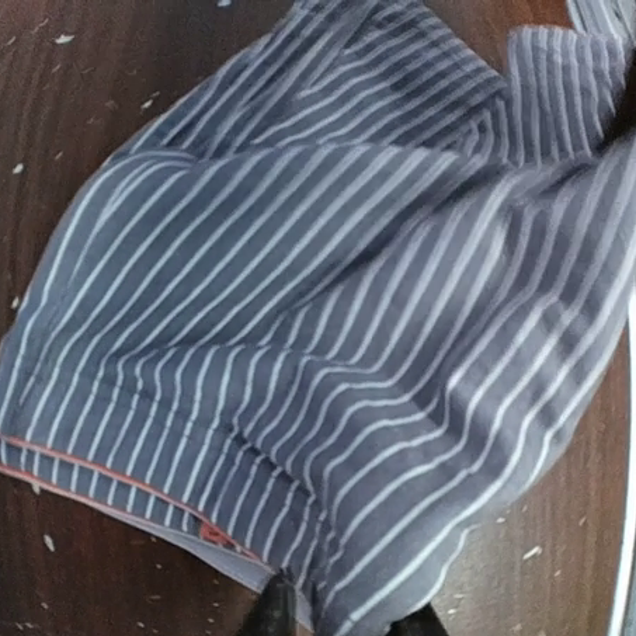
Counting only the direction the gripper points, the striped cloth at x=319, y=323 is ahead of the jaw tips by 5.5 cm.
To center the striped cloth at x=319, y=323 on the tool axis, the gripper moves 0.6 cm to the left and 4.0 cm up.
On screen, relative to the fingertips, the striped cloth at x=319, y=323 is higher.
